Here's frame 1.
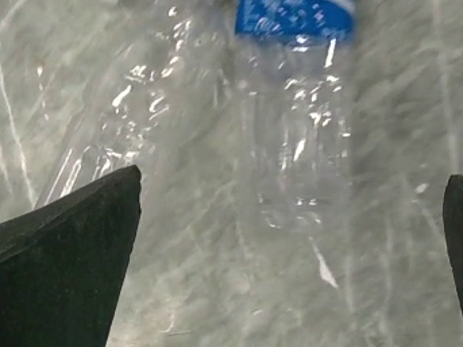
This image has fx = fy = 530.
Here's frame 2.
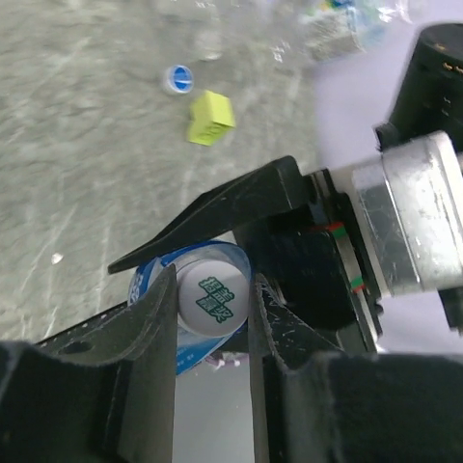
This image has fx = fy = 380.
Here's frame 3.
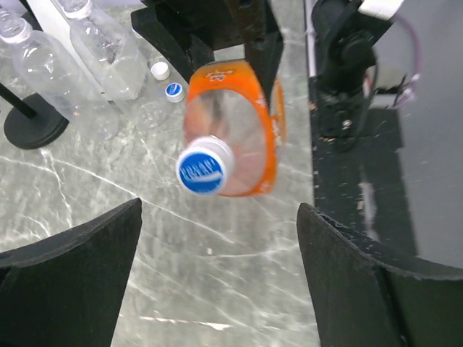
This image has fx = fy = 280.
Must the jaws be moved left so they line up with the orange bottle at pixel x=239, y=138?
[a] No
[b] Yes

a

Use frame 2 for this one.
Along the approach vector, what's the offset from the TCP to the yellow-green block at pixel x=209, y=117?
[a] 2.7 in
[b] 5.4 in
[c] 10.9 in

c

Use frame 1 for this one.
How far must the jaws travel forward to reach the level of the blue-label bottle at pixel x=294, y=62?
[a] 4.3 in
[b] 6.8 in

b

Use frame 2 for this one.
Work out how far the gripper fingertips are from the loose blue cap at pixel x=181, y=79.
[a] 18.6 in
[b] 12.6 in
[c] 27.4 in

b

